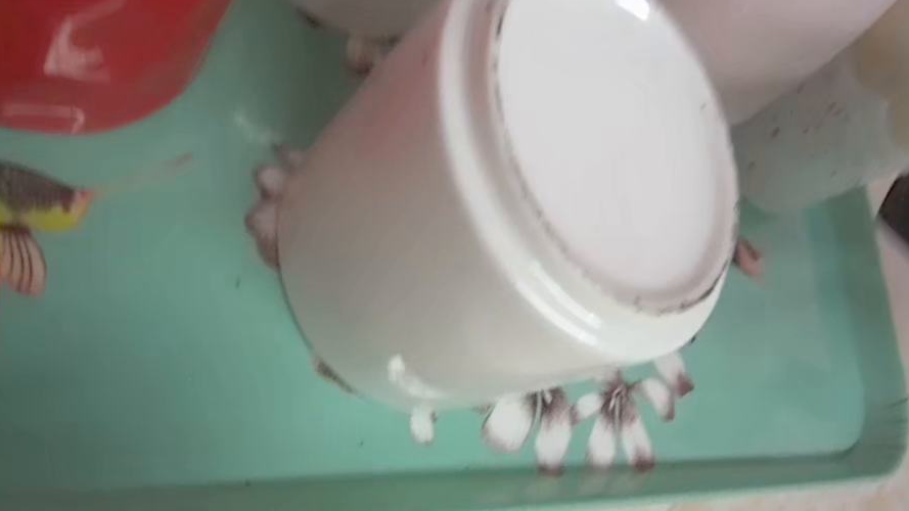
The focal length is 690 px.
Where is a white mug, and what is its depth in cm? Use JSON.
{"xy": [509, 207], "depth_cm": 12.1}
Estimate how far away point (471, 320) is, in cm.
13.6
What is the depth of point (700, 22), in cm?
22.4
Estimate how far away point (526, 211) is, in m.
0.119
